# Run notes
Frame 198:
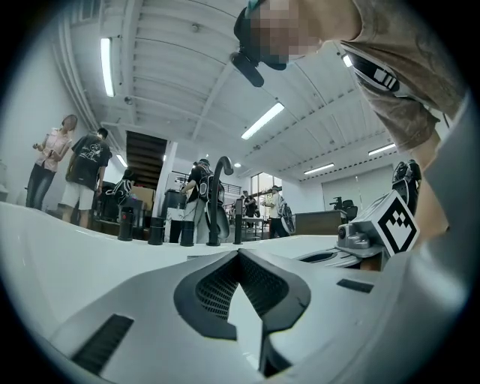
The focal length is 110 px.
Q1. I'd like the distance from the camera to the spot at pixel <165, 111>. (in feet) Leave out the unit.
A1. 6.6

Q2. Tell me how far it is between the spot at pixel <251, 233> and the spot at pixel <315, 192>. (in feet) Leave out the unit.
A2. 13.0

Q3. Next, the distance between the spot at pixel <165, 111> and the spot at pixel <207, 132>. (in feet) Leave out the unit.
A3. 3.9

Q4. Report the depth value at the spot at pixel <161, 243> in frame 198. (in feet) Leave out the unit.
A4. 1.0

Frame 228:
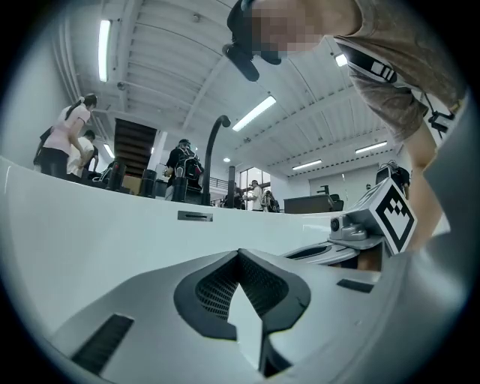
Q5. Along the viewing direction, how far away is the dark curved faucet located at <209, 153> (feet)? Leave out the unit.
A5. 1.4

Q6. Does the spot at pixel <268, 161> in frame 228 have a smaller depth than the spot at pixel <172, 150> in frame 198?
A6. No.

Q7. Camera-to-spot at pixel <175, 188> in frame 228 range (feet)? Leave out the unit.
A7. 1.1

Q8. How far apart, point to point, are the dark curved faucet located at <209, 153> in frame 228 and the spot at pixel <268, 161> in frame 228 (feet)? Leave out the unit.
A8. 15.3

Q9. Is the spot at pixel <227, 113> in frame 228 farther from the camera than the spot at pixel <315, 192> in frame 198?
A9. No.

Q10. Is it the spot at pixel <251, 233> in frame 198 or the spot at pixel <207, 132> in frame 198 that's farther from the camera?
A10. spot at pixel <251, 233> in frame 198

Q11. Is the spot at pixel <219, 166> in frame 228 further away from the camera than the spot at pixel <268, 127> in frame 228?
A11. Yes.

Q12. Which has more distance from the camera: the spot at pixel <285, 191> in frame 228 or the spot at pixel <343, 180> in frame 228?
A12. spot at pixel <285, 191> in frame 228

